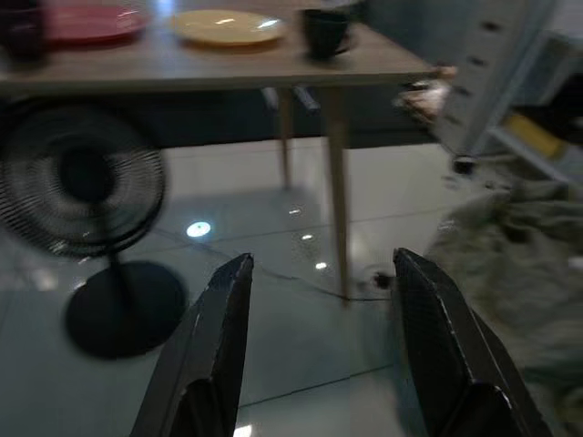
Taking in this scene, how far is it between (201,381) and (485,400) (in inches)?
2.07

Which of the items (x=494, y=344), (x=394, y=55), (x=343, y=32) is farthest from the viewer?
(x=394, y=55)

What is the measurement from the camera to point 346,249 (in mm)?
1026

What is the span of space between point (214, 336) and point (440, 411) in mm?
50

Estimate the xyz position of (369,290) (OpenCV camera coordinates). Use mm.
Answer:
(258, 251, 1292)

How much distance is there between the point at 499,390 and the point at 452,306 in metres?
0.018

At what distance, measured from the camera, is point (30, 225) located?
755 mm

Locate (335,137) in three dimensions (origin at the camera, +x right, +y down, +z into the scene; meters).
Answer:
(0.089, -0.183, 0.819)

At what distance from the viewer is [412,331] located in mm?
92

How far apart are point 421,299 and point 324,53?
2.304 ft

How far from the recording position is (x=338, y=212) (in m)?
0.958

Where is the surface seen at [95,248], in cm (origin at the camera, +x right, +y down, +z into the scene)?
(-47.5, 7.0, 87.0)

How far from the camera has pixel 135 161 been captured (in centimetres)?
81.5

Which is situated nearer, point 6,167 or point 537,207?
point 6,167

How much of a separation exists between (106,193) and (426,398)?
2.781 feet

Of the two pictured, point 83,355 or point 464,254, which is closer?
point 464,254

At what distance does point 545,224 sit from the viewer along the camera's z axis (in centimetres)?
82.3

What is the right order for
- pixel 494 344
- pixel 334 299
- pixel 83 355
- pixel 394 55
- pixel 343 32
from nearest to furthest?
1. pixel 494 344
2. pixel 343 32
3. pixel 394 55
4. pixel 83 355
5. pixel 334 299

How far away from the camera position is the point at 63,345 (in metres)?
1.036

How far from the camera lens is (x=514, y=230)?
85.4 cm

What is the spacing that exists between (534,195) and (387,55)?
475 millimetres

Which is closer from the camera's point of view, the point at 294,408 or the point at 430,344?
the point at 430,344

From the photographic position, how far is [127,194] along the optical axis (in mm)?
849
